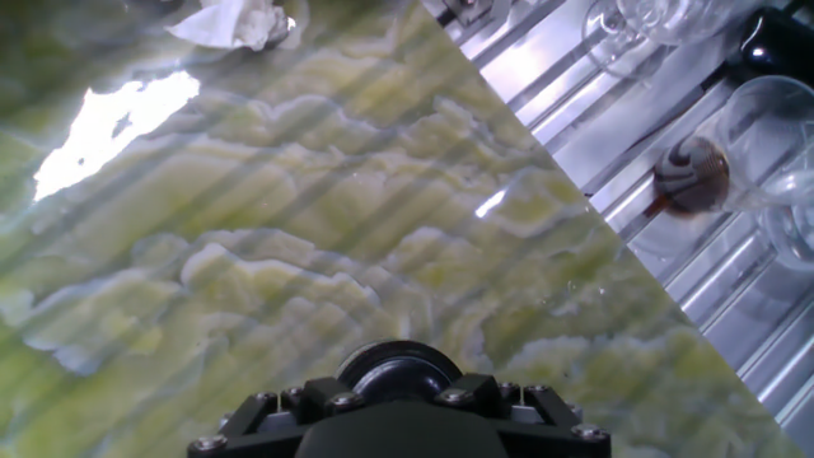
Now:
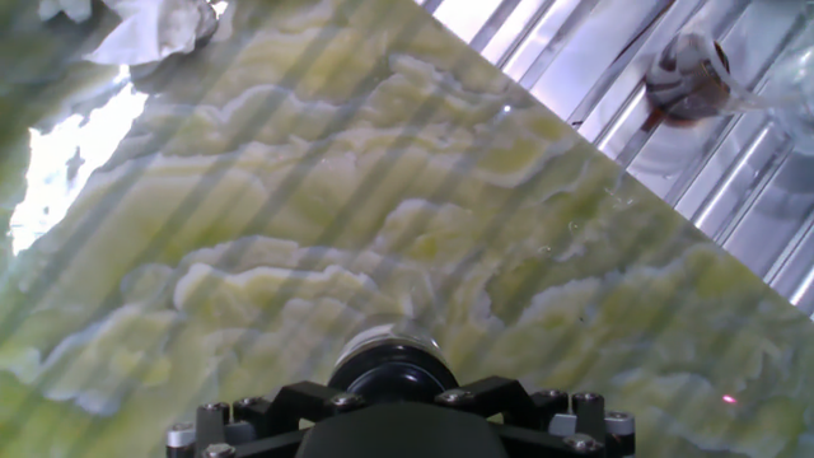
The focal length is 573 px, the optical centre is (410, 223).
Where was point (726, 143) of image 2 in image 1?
[718, 241]
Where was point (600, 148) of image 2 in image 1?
[607, 220]
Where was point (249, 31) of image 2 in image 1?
[315, 46]
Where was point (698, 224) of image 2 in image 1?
[684, 308]
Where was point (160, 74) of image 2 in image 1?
[225, 64]
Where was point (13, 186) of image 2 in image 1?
[55, 130]
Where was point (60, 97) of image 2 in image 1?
[126, 61]
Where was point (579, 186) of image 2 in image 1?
[583, 250]
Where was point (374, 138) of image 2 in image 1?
[406, 164]
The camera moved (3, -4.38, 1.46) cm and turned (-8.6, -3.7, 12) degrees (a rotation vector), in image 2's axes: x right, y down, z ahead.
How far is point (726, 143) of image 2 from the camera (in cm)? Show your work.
Match in image 1: (718, 241)
Lens distortion: small
Corrected for the turn = (718, 241) rotated by (8.6, 3.7, -12) degrees = (760, 82)
Shift in y = 82 - 143 = -61 px
Pixels from centre = 82 - 223 = -141 px
Depth = (focal length · move down - pixels from centre · move ahead) / shift = (573 · (-4.38) - (-141) · 1.46) / (-61) = (-2509.74 - (-205.86)) / (-61) = -2303.88 / (-61) = 37.8 cm
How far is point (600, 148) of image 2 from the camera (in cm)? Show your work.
Match in image 1: (607, 220)
Lens distortion: small
Corrected for the turn = (607, 220) rotated by (8.6, 3.7, -12) degrees = (639, 86)
Shift in y = 86 - 148 = -62 px
Pixels from centre = 86 - 223 = -137 px
Depth = (focal length · move down - pixels from centre · move ahead) / shift = (573 · (-4.38) - (-137) · 1.46) / (-62) = (-2509.74 - (-200.02)) / (-62) = -2309.72 / (-62) = 37.3 cm
